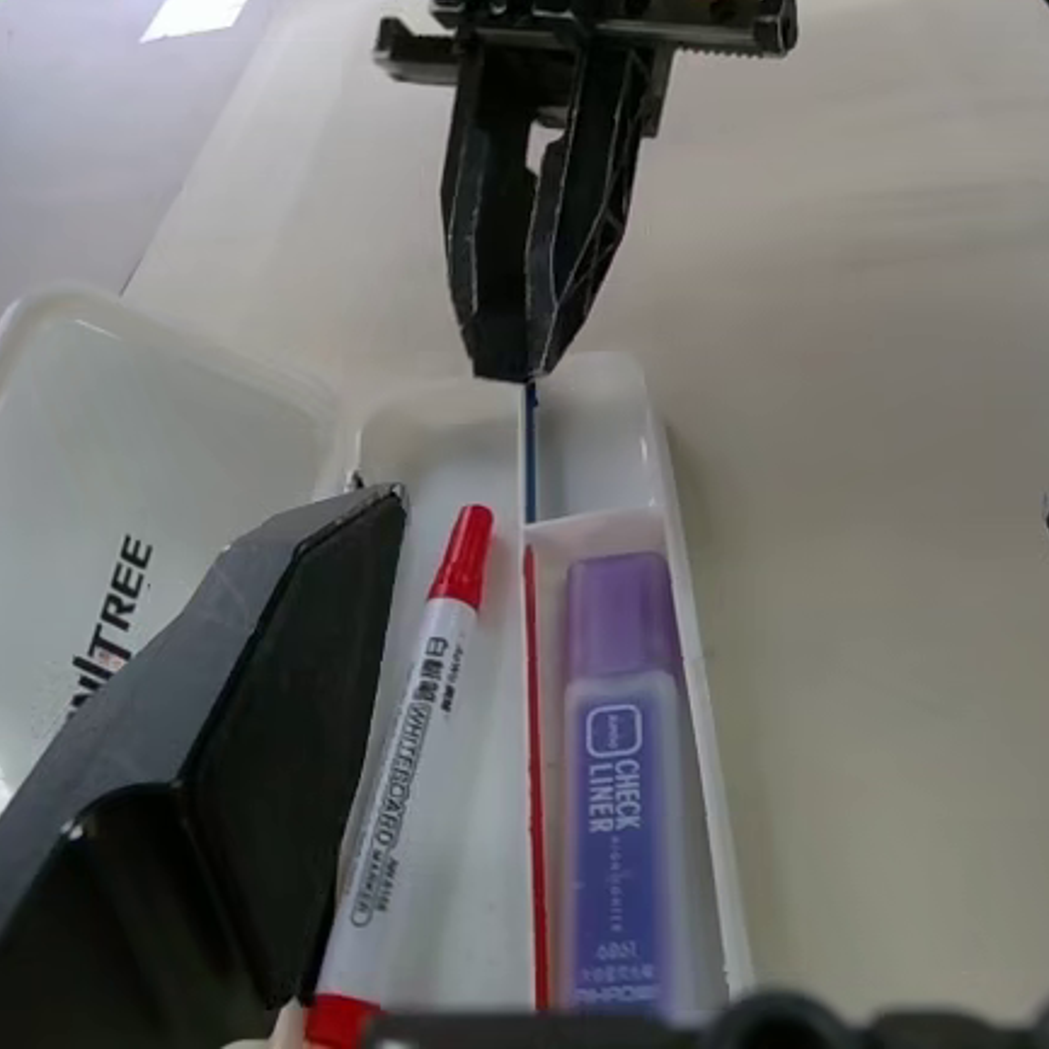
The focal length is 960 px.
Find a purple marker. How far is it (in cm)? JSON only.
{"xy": [628, 933], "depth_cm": 17.3}
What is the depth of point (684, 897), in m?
0.180
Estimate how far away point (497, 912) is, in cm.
19.2
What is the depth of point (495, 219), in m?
0.230
